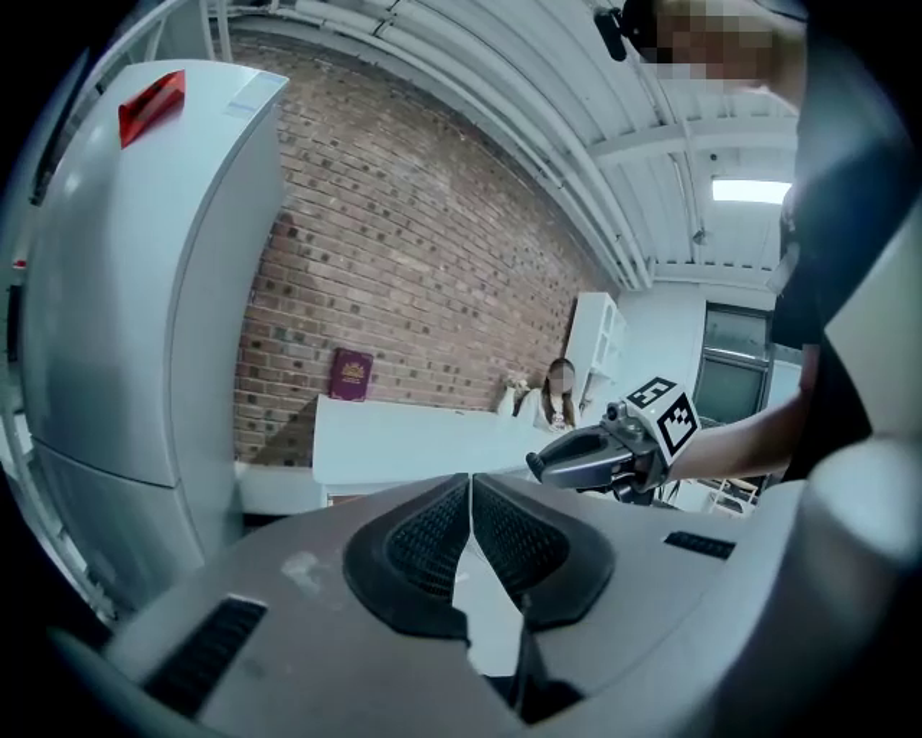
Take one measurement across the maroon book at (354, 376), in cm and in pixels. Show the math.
True span ≈ 15.3 cm
Endpoints: (332, 372), (369, 379)
Span in pixels = √((369 − 332)² + (379 − 372)²) = 38 px
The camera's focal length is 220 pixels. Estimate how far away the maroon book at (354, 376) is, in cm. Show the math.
Depth = focal length × true span ÷ span in pixels = 220 × 15.3 ÷ 38 = 88.6 cm
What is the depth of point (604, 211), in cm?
129.6
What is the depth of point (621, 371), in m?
2.15
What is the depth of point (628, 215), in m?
1.46
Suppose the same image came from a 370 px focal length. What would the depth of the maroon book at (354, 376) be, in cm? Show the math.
Depth = focal length × true span ÷ span in pixels = 370 × 15.3 ÷ 38 = 149.0 cm
